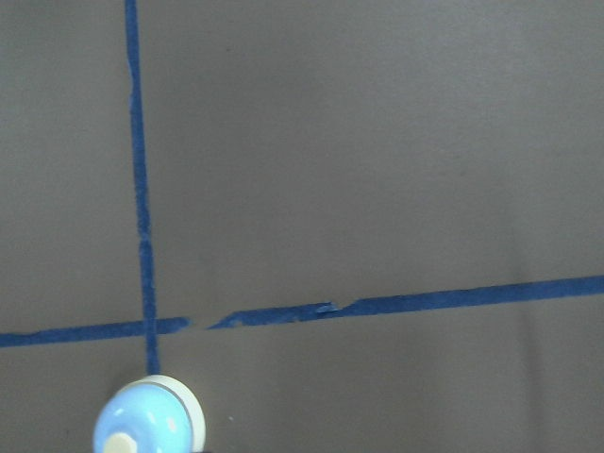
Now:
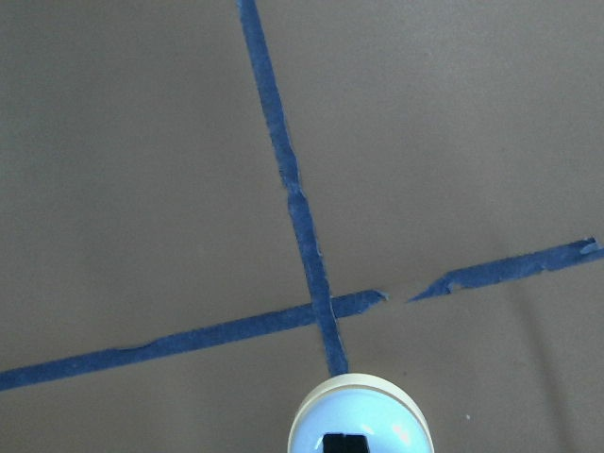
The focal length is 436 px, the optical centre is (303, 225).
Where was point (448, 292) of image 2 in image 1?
[232, 326]
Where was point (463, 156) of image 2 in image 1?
[258, 230]
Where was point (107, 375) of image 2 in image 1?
[5, 351]
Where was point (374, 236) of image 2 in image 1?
[191, 279]
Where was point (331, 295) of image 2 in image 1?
[156, 317]
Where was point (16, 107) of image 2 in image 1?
out of view
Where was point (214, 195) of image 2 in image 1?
[93, 234]
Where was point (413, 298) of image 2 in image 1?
[209, 327]
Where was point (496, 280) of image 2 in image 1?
[265, 322]
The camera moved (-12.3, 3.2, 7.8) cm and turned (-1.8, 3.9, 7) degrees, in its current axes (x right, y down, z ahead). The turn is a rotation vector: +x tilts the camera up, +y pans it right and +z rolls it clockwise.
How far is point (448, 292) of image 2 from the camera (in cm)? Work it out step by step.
In image 1: (232, 326)
Lens distortion: small
Without the rotation = (232, 326) rotated by (1.8, -3.9, -7) degrees = (214, 323)
Shift in x = 214 - 448 = -234 px
Pixels from centre = 214 - 303 = -89 px
Depth = (focal length * move right - pixels from centre * move ahead) / shift = (436 * (-12.3) - (-89) * 7.8) / (-234) = (-5362.8 - (-694.2)) / (-234) = -4668.6 / (-234) = 20.0 cm
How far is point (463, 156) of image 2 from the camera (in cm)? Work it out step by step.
In image 1: (258, 230)
Lens distortion: small
Without the rotation = (258, 230) rotated by (1.8, -3.9, -7) degrees = (228, 224)
Shift in x = 228 - 463 = -235 px
Pixels from centre = 228 - 303 = -75 px
Depth = (focal length * move right - pixels from centre * move ahead) / shift = (436 * (-12.3) - (-75) * 7.8) / (-235) = (-5362.8 - (-585)) / (-235) = -4777.8 / (-235) = 20.3 cm
